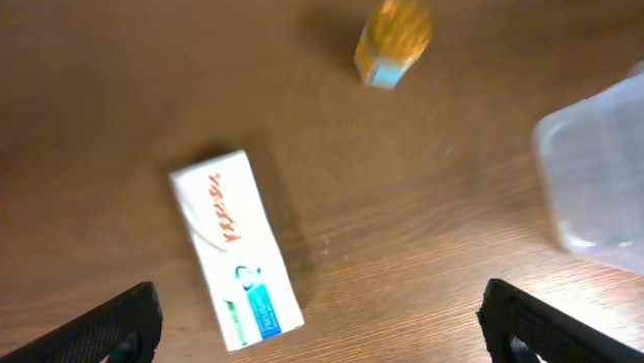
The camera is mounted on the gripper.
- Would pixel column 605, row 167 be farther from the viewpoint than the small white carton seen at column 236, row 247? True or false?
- True.
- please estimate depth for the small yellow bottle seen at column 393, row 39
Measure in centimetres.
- The camera is 20.8 centimetres from the small yellow bottle seen at column 393, row 39.
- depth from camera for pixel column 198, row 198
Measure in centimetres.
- It's roughly 21.6 centimetres from the lens.
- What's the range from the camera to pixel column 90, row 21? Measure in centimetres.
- 24.6 centimetres, roughly.
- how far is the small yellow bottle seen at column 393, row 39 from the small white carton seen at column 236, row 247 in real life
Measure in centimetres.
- Around 16.5 centimetres, point to point.
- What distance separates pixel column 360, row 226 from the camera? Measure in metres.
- 0.248 metres or so.
